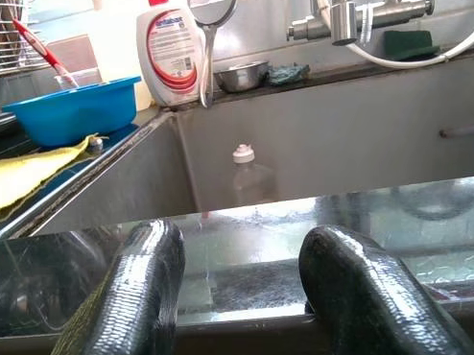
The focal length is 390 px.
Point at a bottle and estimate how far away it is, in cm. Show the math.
Pixel: (169, 40)
Endpoints: (136, 45), (201, 45)
Size in pixels = 201 - 136 = 65 px
Actual size ≈ 9.2 cm
Distance = focal length · actual size / size in pixels = 390 · 9.2 / 65 = 55.2 cm
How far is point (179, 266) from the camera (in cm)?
10.0
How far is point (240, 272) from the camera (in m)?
0.13
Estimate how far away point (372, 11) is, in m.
0.50
